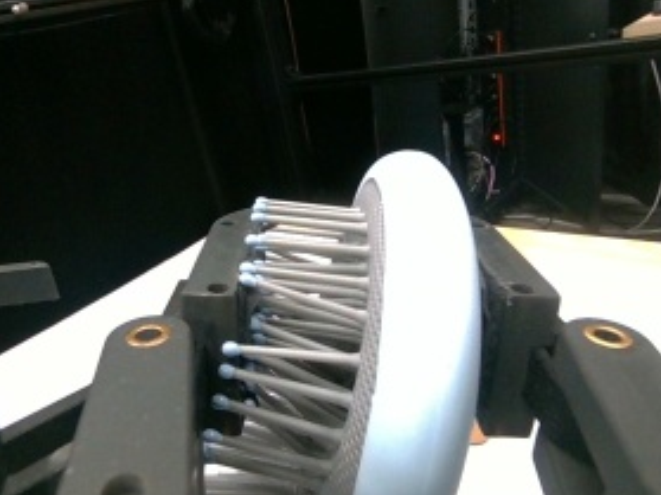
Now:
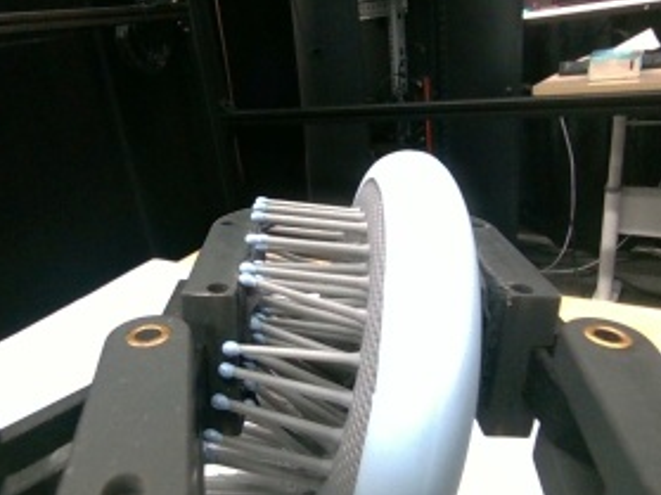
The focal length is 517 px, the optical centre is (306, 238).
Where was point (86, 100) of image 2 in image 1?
[157, 72]
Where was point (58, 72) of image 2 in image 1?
[130, 45]
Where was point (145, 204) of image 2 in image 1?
[216, 173]
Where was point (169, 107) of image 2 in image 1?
[235, 76]
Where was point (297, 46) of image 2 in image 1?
[362, 4]
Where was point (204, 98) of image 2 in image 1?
[270, 64]
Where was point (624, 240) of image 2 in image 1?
out of view
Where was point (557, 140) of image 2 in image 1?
[648, 89]
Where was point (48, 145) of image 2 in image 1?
[124, 118]
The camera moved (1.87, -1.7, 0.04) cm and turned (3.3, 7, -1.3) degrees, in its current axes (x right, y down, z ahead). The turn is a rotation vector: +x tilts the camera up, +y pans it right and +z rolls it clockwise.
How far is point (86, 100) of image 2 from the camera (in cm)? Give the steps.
Match in image 1: (157, 72)
Lens distortion: small
Without the rotation = (157, 72) rotated by (-3.3, -7, 1.3) degrees = (93, 94)
Shift in x = 93 − 86 = 7 px, too small to triangulate
Depth ≈ 132.7 cm
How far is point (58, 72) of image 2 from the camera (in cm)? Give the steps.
Match in image 1: (130, 45)
Lens distortion: small
Without the rotation = (130, 45) rotated by (-3.3, -7, 1.3) degrees = (65, 65)
Shift in x = 65 − 58 = 7 px, too small to triangulate
Depth ≈ 125.3 cm
